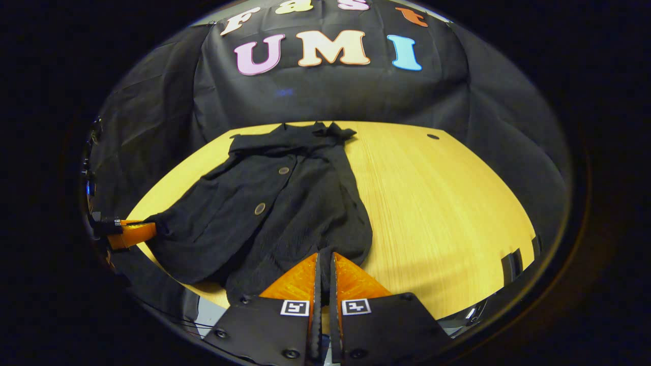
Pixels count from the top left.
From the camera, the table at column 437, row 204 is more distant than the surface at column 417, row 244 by 5 centimetres.
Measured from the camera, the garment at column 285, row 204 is 24 centimetres away.
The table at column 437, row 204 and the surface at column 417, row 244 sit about 11 centimetres from each other.
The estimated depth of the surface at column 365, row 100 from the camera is 68 centimetres.
